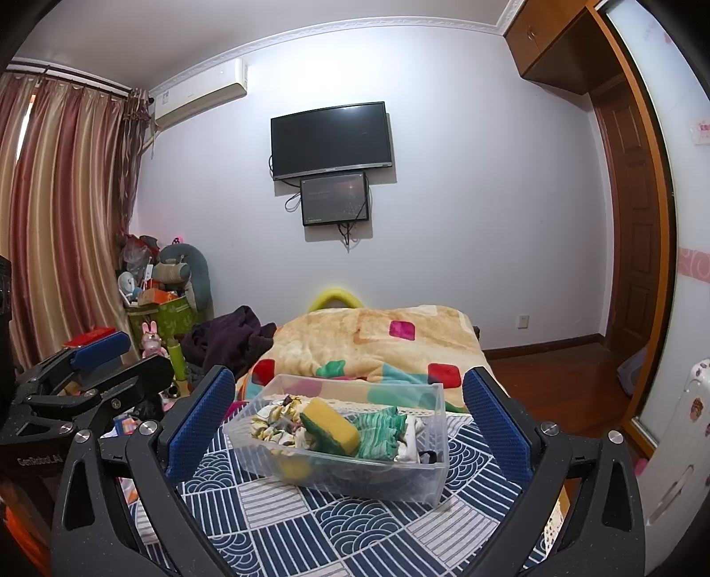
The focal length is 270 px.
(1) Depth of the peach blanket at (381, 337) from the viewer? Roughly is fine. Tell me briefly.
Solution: It's roughly 83 cm from the lens.
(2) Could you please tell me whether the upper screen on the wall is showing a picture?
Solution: No, the upper screen is dark.
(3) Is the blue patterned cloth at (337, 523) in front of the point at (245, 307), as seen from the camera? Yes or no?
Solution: Yes
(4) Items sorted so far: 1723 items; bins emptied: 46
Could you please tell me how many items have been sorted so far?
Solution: So far, 1723 items have been sorted.
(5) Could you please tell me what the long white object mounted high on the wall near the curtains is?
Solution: An air conditioner
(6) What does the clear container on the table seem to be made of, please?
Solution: It seems to be made of transparent plastic.
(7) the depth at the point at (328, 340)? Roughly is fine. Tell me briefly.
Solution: Close to 87 cm.
